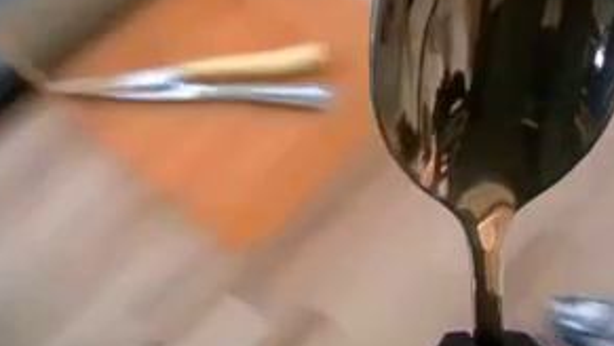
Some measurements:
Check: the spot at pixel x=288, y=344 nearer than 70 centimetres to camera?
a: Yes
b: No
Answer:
a
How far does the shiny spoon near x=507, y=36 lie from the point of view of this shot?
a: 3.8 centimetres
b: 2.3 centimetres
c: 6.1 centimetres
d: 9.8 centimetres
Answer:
d
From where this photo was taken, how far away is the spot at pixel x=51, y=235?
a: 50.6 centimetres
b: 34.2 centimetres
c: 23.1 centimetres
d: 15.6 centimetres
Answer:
a
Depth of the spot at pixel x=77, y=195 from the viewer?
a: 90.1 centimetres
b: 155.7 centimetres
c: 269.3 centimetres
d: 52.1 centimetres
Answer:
d
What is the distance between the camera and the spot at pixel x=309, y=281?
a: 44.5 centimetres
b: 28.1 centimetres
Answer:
a
